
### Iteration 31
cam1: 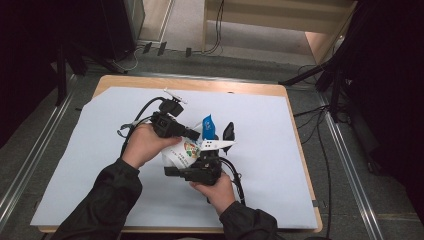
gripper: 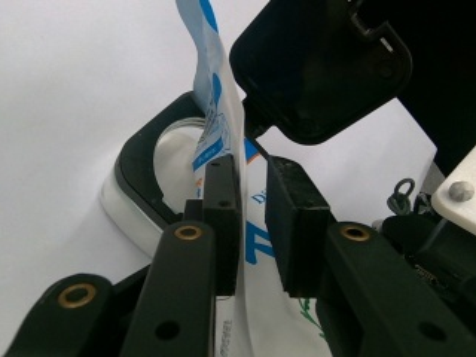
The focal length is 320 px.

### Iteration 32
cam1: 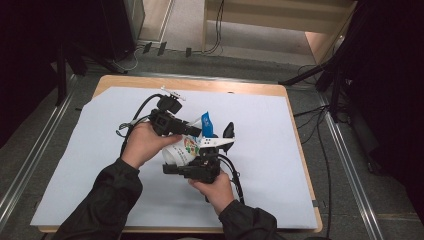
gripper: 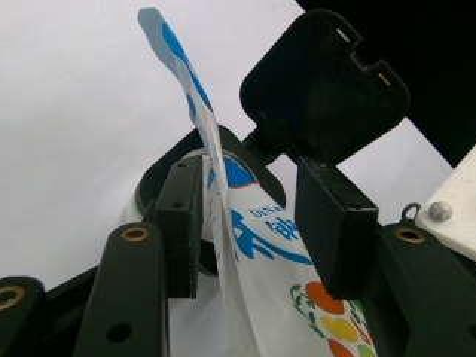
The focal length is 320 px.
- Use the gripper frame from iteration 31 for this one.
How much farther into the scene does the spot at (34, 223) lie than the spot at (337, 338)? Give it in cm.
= 12.1
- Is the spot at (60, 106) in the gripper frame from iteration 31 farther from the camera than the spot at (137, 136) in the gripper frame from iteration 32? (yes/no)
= No
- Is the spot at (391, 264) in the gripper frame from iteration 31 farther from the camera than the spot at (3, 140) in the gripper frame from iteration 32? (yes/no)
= No
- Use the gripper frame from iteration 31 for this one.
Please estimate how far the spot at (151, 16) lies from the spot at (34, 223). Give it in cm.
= 19.7
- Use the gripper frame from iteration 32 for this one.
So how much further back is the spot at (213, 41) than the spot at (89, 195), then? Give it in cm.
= 10.7
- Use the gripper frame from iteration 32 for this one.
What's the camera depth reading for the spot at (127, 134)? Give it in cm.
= 25.6
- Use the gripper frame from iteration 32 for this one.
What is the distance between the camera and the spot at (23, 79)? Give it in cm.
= 23.3
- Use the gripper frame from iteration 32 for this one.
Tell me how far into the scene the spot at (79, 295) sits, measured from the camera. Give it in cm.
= 6.6
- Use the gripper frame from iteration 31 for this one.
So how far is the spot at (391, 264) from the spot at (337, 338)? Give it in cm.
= 2.0
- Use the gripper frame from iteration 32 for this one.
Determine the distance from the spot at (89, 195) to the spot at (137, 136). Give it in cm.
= 6.2
